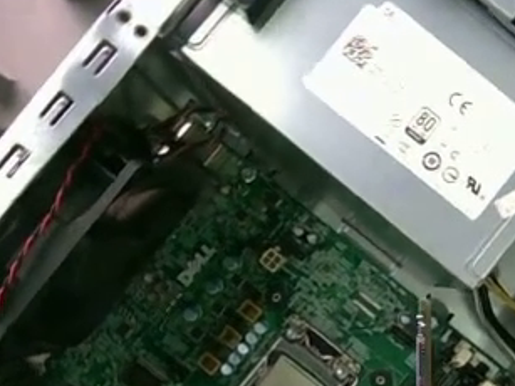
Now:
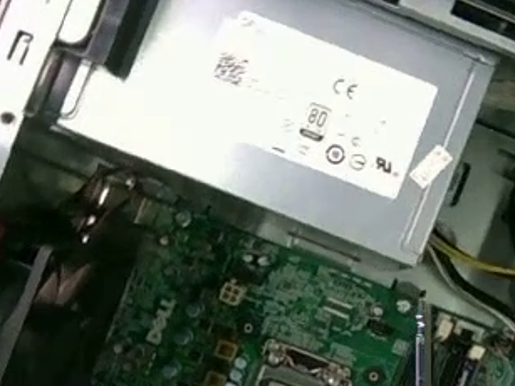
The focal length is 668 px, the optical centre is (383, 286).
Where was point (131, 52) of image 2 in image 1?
[272, 6]
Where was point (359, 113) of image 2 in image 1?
[466, 130]
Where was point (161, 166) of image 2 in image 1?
[263, 119]
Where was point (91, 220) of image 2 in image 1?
[164, 150]
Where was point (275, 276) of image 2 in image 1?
[318, 256]
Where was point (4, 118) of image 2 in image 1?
[137, 30]
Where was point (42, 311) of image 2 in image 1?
[104, 220]
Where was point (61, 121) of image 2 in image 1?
[185, 49]
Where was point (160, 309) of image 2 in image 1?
[199, 253]
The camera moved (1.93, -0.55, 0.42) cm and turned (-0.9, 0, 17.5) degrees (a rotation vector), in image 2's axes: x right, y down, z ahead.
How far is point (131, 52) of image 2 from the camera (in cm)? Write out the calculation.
Match in image 1: (272, 6)
Lens distortion: small
With the camera's turn undone = (272, 6) rotated by (0.9, 0, -17.5) degrees = (190, 41)
Shift in x = 190 - 131 = 59 px
Pixels from centre = 190 - 383 = -193 px
Depth = (focal length × move right - pixels from centre × move ahead) / shift = (668 × 1.93 - (-193) × 0.42) / 59 = (1289.24 - (-81.06)) / 59 = 1370.3 / 59 = 23.2 cm
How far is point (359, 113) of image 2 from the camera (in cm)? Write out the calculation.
Match in image 1: (466, 130)
Lens distortion: small
With the camera's turn undone = (466, 130) rotated by (0.9, 0, -17.5) degrees = (414, 101)
Shift in x = 414 - 359 = 55 px
Pixels from centre = 414 - 383 = 31 px
Depth = (focal length × move right - pixels from centre × move ahead) / shift = (668 × 1.93 - 31 × 0.42) / 55 = (1289.24 - 13.02) / 55 = 1276.22 / 55 = 23.2 cm
